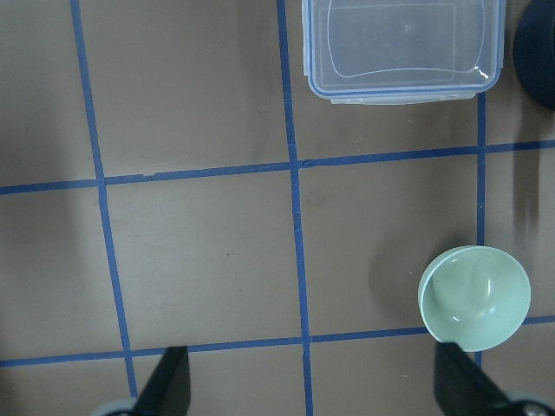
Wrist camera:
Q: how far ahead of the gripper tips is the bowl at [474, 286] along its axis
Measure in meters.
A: 0.367
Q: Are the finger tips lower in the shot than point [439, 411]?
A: no
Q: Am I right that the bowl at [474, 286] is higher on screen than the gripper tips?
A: yes
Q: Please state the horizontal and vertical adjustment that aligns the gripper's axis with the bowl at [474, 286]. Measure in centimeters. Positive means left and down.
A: (-24.5, 8.7)
